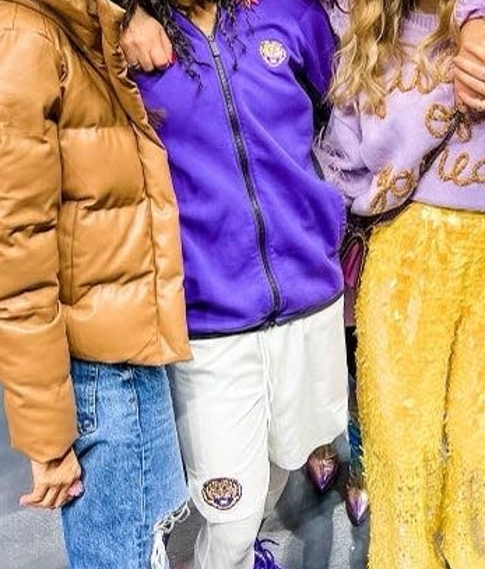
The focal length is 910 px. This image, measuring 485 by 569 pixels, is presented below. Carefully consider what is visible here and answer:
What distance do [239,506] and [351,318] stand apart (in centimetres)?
48

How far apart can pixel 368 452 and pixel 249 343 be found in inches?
21.2

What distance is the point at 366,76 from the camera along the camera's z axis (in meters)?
1.56

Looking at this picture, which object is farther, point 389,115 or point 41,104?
point 389,115

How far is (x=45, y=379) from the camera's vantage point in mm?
1333

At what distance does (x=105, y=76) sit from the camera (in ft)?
4.28

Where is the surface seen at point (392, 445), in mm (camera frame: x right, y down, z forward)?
(310, 332, 1885)

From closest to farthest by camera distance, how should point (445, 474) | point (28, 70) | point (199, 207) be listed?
point (28, 70) < point (199, 207) < point (445, 474)

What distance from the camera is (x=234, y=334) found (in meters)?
1.57

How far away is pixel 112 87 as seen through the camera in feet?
4.29

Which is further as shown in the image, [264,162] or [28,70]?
[264,162]

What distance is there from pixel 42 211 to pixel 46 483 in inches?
17.5

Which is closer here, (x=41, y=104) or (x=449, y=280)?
(x=41, y=104)

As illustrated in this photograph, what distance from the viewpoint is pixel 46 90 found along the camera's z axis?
1206mm

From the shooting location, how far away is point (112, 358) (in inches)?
55.5

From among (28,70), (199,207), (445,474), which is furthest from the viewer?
(445,474)

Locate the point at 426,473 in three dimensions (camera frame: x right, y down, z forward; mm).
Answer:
(391, 399, 1929)

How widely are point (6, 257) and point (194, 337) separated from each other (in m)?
0.42

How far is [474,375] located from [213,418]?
1.76 ft

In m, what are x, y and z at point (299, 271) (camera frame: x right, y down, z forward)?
(0.10, -0.02, 1.60)

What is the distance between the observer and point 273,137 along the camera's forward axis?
4.98ft

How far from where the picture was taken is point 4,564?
2241 millimetres

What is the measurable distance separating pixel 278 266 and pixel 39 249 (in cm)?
46
